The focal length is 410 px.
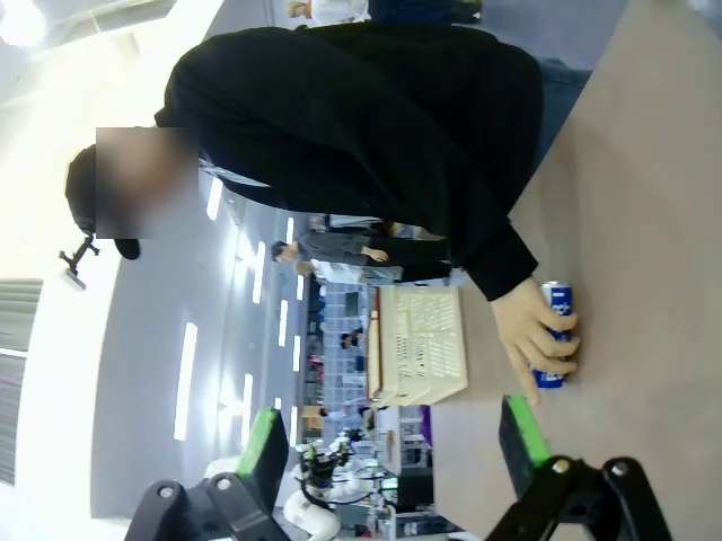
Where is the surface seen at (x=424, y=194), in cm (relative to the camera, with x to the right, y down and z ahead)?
(7.8, -10.3, 48.0)

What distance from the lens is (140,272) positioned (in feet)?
8.211

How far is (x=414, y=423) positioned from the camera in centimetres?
292.5

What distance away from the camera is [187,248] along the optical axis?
3.340 m

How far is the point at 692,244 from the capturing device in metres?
0.258

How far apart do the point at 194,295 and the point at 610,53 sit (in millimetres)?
3639

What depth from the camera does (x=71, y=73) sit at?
2715 millimetres

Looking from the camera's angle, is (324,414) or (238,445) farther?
(324,414)

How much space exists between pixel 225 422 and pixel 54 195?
2897mm

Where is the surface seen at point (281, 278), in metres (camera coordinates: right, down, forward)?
(-1.115, -0.010, 5.678)

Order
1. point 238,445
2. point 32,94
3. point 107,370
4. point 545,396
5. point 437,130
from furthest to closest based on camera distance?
point 238,445 > point 32,94 > point 107,370 > point 545,396 > point 437,130

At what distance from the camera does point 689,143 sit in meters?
0.248

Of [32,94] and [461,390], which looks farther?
[32,94]

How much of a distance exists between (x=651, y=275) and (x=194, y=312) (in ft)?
11.964

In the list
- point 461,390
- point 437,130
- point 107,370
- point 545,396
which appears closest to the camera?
point 437,130

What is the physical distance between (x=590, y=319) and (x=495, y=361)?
0.323 meters

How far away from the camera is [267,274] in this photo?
553.9cm

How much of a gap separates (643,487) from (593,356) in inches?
15.51

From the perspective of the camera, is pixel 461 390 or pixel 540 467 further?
pixel 461 390

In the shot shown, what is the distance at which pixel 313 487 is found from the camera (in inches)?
44.39

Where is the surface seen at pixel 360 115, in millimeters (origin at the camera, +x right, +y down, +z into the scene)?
(0, -200, 466)

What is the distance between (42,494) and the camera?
157.9 cm

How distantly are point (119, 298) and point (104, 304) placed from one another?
6.50 inches
